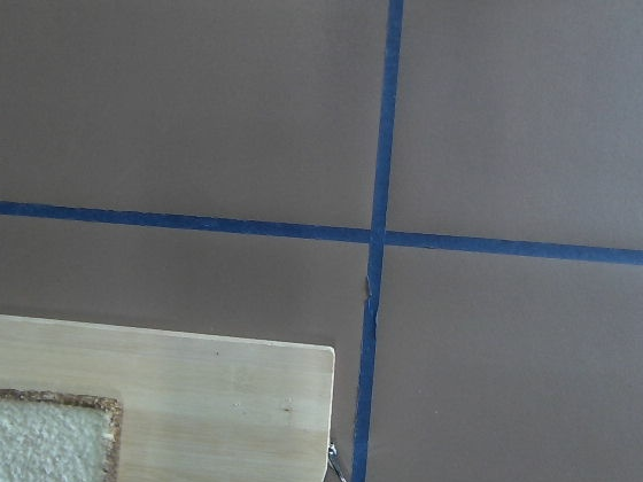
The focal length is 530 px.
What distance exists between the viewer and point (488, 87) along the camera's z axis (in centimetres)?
38.1

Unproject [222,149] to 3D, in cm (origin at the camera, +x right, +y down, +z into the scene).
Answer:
(-7.3, -6.7, 38.9)

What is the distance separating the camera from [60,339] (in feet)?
1.229

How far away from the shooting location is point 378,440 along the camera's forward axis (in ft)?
1.232

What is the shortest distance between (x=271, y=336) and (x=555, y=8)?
31.0cm

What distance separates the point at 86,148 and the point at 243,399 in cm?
21.9

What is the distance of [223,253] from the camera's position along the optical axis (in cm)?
38.6

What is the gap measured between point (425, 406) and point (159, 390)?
187 millimetres

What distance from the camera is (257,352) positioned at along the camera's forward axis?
0.367 meters

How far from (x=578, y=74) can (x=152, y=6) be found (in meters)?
0.315

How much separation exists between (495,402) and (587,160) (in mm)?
181

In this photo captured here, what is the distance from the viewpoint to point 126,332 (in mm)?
372

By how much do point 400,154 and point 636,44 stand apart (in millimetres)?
182

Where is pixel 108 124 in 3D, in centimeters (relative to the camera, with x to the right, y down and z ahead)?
(-16.0, -8.8, 39.4)

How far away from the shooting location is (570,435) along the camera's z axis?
0.370 metres

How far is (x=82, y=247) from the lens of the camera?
0.391 meters

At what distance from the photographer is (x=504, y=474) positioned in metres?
0.371

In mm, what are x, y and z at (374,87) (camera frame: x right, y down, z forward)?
(39, -111, 385)
